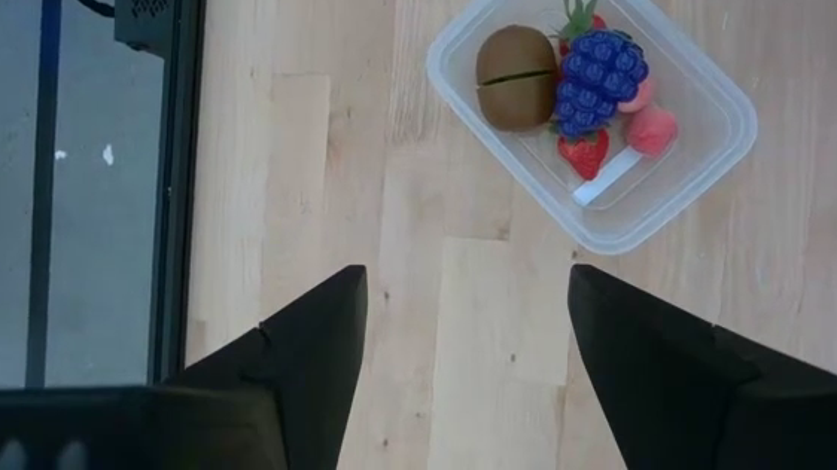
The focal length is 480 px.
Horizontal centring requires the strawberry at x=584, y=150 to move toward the left.
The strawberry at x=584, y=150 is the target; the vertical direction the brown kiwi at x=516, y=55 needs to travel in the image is down.
